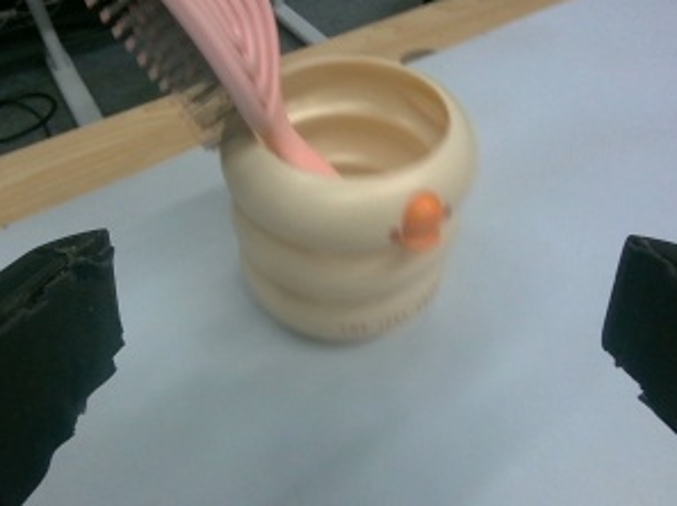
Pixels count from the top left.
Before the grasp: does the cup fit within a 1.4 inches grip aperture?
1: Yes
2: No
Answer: 2: No
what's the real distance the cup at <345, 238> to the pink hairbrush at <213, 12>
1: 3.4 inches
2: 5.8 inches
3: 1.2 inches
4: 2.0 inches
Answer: 1: 3.4 inches
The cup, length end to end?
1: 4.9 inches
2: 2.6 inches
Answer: 1: 4.9 inches
